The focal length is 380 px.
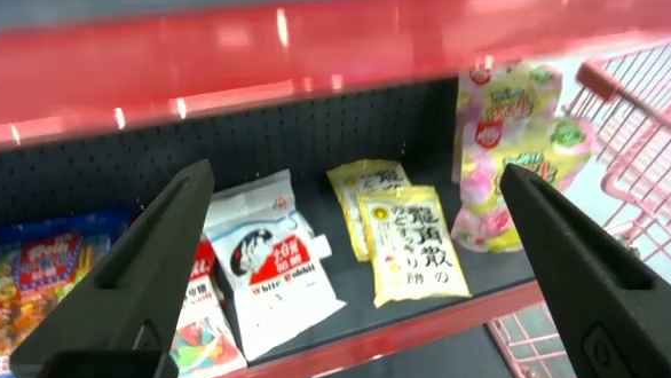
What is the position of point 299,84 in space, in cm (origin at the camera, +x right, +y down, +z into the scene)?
(-1.6, -4.7, 16.8)

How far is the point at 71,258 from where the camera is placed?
0.50m

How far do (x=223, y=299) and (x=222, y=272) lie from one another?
0.04m

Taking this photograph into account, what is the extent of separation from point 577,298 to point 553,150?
0.45 metres

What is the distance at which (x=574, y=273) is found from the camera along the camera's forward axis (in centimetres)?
8.9

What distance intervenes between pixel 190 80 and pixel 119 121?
34mm

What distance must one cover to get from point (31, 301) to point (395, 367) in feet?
2.20

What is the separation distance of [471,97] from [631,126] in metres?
0.21

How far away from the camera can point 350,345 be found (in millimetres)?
474

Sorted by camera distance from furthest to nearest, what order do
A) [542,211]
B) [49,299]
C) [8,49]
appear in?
[49,299]
[8,49]
[542,211]

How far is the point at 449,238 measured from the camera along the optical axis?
55.1 centimetres

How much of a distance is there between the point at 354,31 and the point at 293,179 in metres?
0.48

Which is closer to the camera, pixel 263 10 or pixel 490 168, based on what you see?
pixel 263 10

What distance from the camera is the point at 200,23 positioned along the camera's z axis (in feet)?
0.50

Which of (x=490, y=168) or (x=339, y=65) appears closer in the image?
(x=339, y=65)

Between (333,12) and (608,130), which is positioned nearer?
(333,12)

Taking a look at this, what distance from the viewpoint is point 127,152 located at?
51.8 cm

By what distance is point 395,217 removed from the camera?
565 mm

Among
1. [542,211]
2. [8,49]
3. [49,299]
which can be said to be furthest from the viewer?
[49,299]

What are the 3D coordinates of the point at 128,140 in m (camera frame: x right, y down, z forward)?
(-0.280, -0.066, 0.506)

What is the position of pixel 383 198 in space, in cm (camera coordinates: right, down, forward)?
(7.4, 1.6, 58.8)

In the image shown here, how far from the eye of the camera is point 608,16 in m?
0.20

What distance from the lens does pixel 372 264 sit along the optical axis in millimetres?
523
